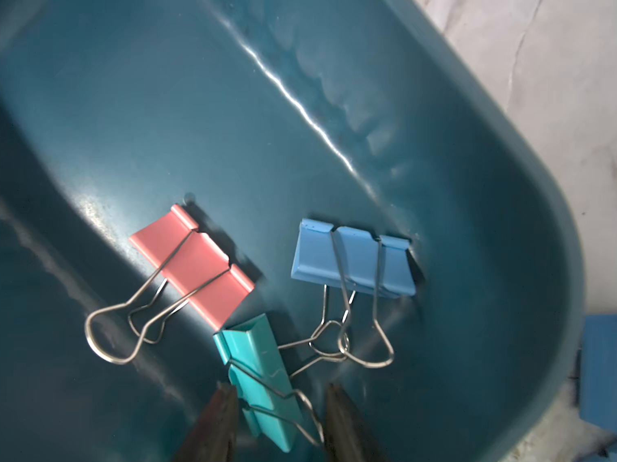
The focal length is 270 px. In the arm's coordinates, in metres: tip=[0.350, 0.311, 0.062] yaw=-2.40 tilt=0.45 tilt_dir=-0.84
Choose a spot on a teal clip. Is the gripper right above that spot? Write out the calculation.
Teal clip: at (256, 379)
Going straight down, the gripper lands at: (282, 357)
Offset right in the picture ~ -0.012 m
Offset up in the picture ~ -0.007 m
Picture right, in the arm's axes = (cos(yaw), sin(yaw)) = (cos(-2.40), sin(-2.40)) = (-0.737, -0.675)
Picture up, in the arm's axes = (-sin(yaw), cos(yaw)) = (0.675, -0.737)
Move = offset right * picture right + offset up * picture up = -0.012 * (-0.737, -0.675) + (-0.007) * (0.675, -0.737) = (0.004, 0.013) m
New position = tip + move = (0.350, 0.311) + (0.004, 0.013) = (0.354, 0.324) m
Length of the move = sqrt(0.004**2 + 0.013**2) = 0.014 m
Lined up (within 0.02 m)? 0.014 < 0.02, so yes
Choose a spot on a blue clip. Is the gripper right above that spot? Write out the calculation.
Blue clip: at (352, 261)
Going straight down, the gripper lands at: (282, 357)
Offset right in the picture ~ 0.029 m
Offset up in the picture ~ 0.042 m
Picture right, in the arm's axes = (cos(yaw), sin(yaw)) = (cos(-2.40), sin(-2.40)) = (-0.737, -0.675)
Picture up, in the arm's axes = (-sin(yaw), cos(yaw)) = (0.675, -0.737)
Move = offset right * picture right + offset up * picture up = 0.029 * (-0.737, -0.675) + 0.042 * (0.675, -0.737) = (0.007, -0.051) m
New position = tip + move = (0.350, 0.311) + (0.007, -0.051) = (0.357, 0.260) m
Length of the move = sqrt(0.007**2 + (-0.051)**2) = 0.051 m
Lined up (within 0.02 m)? 0.051 >= 0.02, so no
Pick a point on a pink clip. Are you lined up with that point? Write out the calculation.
Pink clip: at (192, 265)
Going straight down, the gripper lands at: (282, 357)
Offset right in the picture ~ -0.040 m
Offset up in the picture ~ 0.041 m
Picture right, in the arm's axes = (cos(yaw), sin(yaw)) = (cos(-2.40), sin(-2.40)) = (-0.737, -0.675)
Picture up, in the arm's axes = (-sin(yaw), cos(yaw)) = (0.675, -0.737)
Move = offset right * picture right + offset up * picture up = -0.040 * (-0.737, -0.675) + 0.041 * (0.675, -0.737) = (0.057, -0.003) m
New position = tip + move = (0.350, 0.311) + (0.057, -0.003) = (0.407, 0.308) m
Length of the move = sqrt(0.057**2 + (-0.003)**2) = 0.057 m
Lined up (within 0.02 m)? 0.057 >= 0.02, so no
